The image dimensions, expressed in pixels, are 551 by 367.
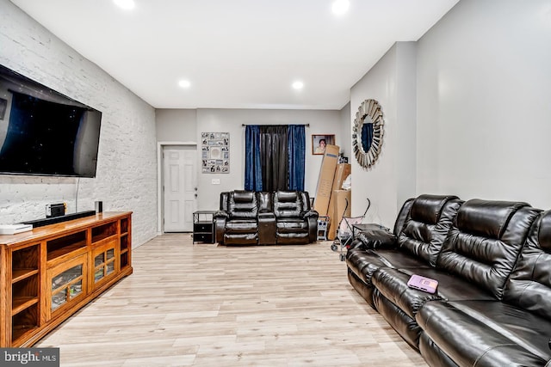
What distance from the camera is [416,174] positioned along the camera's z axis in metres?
3.35

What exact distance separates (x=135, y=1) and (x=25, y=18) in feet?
3.69

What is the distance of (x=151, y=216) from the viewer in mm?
5859

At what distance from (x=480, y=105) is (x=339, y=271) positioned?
2.36m

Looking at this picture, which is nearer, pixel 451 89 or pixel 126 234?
pixel 451 89

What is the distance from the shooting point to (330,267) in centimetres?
378

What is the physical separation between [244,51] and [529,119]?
2873 millimetres

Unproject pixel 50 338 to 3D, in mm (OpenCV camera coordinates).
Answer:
(-1690, 1164, 2127)

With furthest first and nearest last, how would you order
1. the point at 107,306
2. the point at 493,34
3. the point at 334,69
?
the point at 334,69
the point at 107,306
the point at 493,34

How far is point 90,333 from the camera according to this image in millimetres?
2203

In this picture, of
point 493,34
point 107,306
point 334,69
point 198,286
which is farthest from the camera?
point 334,69

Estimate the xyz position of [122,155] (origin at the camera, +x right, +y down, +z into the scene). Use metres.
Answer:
(-2.48, -0.46, 4.60)

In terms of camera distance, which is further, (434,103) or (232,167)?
(232,167)

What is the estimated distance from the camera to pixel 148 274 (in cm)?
359

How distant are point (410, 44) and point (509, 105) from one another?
160cm

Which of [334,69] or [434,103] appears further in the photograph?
[334,69]

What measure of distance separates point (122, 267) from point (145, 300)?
2.93ft

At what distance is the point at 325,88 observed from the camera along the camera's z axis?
493 centimetres

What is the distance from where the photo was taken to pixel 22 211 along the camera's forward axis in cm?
260

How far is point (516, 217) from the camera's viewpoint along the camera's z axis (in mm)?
1794

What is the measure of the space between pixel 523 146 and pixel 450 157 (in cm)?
77

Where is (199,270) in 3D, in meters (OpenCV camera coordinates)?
(-1.01, 1.15, 3.75)

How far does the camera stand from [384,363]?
5.93 feet
